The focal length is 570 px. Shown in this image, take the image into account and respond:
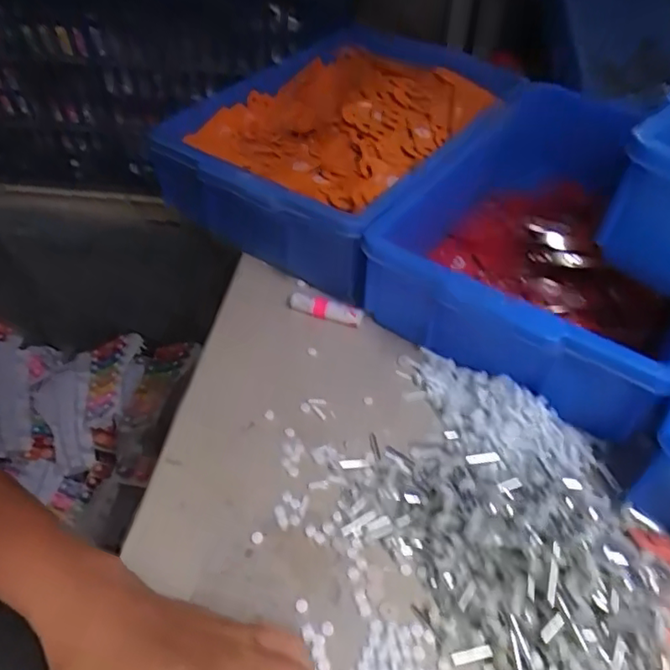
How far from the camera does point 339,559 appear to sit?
1.220 ft

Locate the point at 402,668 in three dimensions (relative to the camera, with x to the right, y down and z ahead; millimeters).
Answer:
(39, 192, 329)

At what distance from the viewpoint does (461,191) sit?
1.962ft

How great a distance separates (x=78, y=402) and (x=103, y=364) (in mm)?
99

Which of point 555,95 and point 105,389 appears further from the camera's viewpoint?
point 105,389

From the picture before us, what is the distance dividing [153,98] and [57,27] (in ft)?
0.580

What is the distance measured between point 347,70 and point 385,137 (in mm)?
209

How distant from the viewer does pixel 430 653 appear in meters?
0.337

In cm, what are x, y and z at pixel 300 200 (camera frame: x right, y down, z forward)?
(-2.9, -11.2, 47.6)

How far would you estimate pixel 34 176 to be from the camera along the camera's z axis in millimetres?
1172

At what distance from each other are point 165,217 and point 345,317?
74.7 cm

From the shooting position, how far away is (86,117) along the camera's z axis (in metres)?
1.074

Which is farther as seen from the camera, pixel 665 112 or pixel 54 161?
pixel 54 161

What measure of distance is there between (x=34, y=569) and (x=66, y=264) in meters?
1.019

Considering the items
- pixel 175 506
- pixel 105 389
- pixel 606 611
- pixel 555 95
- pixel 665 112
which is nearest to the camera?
pixel 606 611

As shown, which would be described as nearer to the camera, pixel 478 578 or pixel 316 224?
pixel 478 578

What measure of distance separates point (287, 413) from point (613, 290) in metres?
0.310

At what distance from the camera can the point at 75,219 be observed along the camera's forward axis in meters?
1.192

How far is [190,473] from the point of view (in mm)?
411

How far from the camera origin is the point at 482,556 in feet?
1.157

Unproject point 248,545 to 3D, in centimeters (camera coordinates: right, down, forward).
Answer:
(-5.7, 13.8, 37.6)

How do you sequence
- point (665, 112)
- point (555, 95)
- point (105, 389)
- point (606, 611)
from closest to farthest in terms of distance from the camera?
1. point (606, 611)
2. point (665, 112)
3. point (555, 95)
4. point (105, 389)

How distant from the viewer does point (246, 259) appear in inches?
22.94
